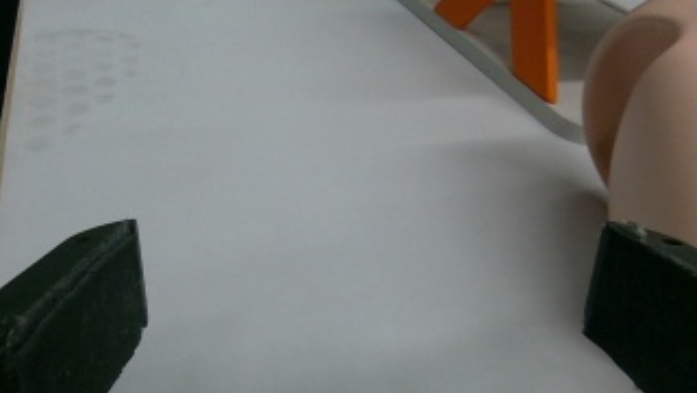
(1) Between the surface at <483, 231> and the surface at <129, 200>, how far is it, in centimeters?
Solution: 15.6 centimeters
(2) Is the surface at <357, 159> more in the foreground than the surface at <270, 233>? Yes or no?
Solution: no
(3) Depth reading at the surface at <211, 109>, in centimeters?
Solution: 25.5 centimeters
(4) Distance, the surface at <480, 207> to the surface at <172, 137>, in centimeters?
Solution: 15.5 centimeters
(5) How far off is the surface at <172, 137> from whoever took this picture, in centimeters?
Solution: 23.0 centimeters
